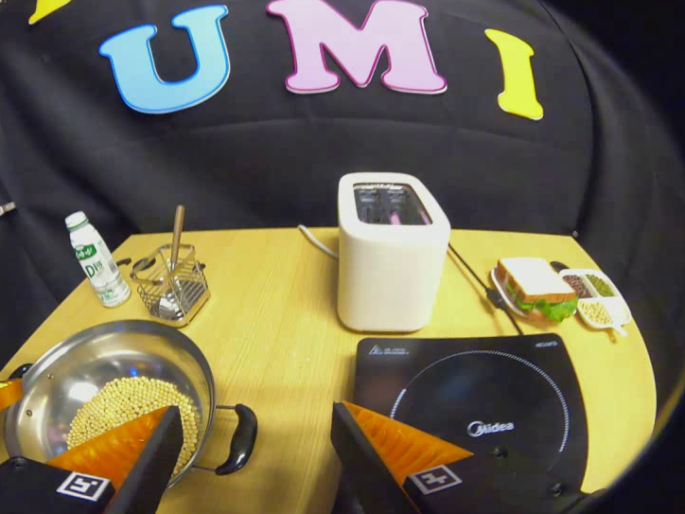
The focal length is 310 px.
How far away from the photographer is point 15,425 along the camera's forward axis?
0.437 feet

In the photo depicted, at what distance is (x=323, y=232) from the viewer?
685 mm

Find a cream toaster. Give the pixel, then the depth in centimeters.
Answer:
(391, 252), 33.0 centimeters

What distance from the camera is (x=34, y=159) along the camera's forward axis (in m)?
0.45

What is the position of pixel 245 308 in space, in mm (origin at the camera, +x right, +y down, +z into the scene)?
(-150, 91, 458)

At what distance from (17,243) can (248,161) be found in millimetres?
725

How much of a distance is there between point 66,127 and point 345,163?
722mm

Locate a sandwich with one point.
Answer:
[535,289]

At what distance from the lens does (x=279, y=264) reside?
0.57 m

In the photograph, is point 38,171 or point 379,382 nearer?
point 379,382

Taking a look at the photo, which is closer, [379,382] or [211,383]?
[211,383]

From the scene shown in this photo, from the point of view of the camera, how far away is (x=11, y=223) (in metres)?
0.46

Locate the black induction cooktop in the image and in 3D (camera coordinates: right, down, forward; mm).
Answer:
(478, 398), at (150, 150, 258)

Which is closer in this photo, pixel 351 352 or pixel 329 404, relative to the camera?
pixel 329 404

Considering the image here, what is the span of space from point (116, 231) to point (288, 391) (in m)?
0.72

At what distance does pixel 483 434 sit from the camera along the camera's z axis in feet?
0.72

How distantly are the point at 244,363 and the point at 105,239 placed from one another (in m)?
0.66

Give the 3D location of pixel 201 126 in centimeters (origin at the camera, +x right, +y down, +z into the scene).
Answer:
(-31.0, -36.5, 61.9)

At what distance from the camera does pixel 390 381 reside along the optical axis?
0.28 metres

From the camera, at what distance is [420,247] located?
12.81 inches
